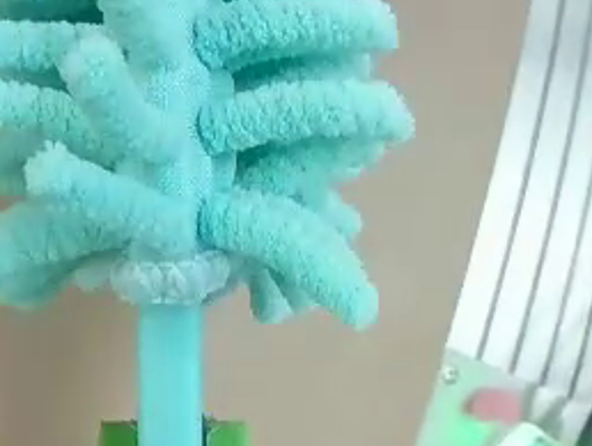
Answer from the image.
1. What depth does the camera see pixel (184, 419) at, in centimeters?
around 11.9 centimetres
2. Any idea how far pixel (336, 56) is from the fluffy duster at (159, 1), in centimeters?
around 2.7 centimetres
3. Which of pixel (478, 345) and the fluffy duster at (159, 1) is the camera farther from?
pixel (478, 345)
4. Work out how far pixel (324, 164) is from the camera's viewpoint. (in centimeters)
around 11.8 centimetres
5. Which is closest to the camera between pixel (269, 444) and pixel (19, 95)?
pixel (19, 95)
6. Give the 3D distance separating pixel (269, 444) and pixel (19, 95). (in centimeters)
around 20.0 centimetres
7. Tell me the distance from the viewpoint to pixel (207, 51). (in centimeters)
around 11.0 centimetres
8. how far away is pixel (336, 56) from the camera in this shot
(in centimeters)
around 11.7 centimetres
